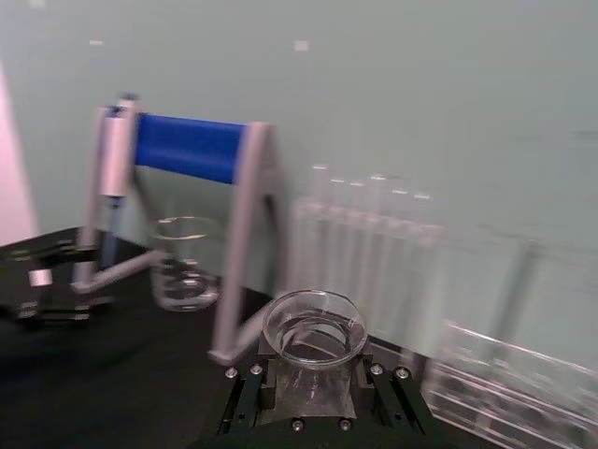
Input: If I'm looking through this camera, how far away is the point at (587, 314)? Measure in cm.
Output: ~35.9 cm
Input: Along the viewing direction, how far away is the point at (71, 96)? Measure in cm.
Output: ~70.7 cm
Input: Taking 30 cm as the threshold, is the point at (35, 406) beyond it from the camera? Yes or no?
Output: yes
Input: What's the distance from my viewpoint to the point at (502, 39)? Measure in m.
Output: ~0.332 m
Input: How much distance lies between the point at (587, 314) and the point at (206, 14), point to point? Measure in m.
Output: ~0.569 m
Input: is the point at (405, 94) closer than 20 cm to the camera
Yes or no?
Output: no
